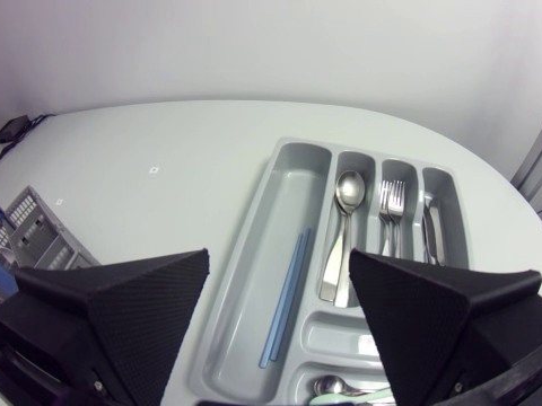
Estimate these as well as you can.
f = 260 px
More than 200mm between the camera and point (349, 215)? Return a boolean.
True
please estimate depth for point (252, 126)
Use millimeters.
508mm or so.
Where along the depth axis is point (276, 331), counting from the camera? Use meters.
I'd estimate 0.253m.
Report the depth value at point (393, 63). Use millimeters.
467mm from the camera.
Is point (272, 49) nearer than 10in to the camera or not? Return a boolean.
False
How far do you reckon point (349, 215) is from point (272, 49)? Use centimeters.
approx 40.5cm
